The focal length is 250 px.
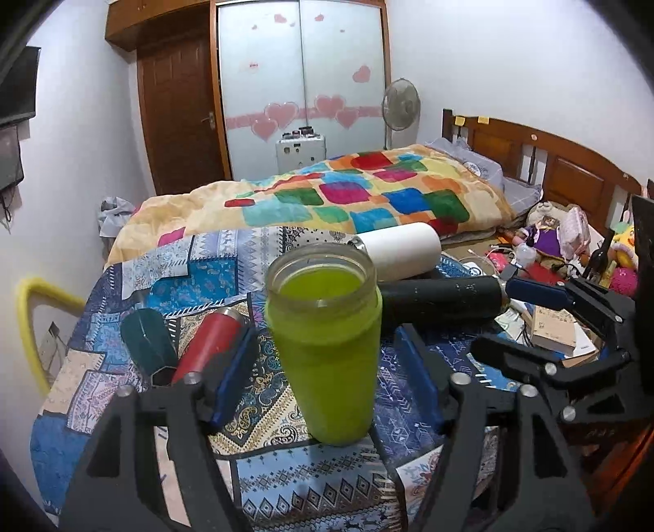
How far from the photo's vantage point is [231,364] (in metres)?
0.09

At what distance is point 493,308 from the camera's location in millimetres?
267

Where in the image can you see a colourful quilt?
(348, 201)

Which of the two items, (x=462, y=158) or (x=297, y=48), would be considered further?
(x=297, y=48)

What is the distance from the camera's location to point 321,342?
0.10 metres

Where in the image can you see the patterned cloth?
(286, 483)

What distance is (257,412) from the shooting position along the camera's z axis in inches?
8.63

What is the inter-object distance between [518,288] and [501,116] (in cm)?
146.3

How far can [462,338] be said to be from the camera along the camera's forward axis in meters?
0.28

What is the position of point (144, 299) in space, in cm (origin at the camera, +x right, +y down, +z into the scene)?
(-44.2, 8.7, 48.7)

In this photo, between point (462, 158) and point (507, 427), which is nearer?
point (507, 427)

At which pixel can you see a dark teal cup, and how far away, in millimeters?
[147,340], 235 millimeters

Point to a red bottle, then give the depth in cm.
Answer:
(209, 344), 23.7 cm

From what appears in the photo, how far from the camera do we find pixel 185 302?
1.599 ft

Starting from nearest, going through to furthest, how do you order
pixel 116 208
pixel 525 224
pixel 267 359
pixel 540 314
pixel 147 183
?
pixel 267 359 → pixel 540 314 → pixel 525 224 → pixel 116 208 → pixel 147 183

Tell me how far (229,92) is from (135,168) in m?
1.27

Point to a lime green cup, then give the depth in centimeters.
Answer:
(327, 348), 10.7 centimeters

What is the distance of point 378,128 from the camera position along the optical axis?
2.07 meters

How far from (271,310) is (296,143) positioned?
1764 millimetres

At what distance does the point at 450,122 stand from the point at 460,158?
1.673 feet

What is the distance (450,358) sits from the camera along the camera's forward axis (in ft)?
0.86

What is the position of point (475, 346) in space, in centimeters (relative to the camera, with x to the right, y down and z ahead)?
(7.8, 4.4, 11.2)
